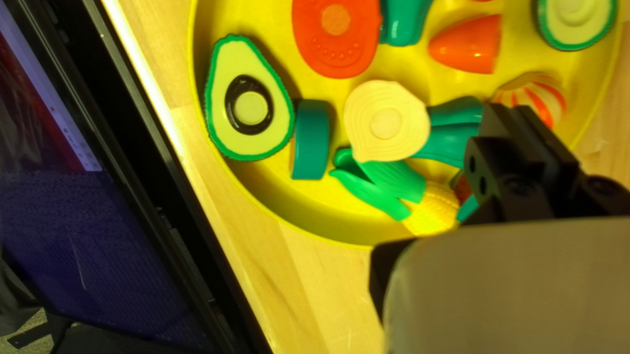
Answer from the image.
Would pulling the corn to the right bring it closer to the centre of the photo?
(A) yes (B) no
(B)
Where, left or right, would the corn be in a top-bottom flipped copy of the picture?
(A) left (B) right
(B)
